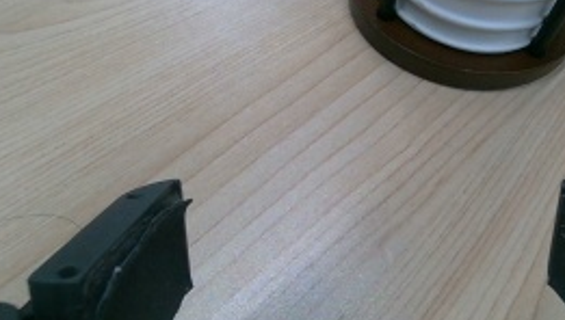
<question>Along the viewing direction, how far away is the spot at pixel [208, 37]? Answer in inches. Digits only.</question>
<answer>8.3</answer>
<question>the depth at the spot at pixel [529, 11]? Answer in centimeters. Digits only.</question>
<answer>17.2</answer>
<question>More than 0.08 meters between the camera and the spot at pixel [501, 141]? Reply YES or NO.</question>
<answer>YES</answer>
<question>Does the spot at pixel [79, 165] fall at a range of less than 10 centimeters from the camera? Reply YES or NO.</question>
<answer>NO</answer>
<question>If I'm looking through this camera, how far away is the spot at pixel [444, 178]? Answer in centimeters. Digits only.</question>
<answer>16.9</answer>
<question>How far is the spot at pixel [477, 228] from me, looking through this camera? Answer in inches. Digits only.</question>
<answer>6.2</answer>
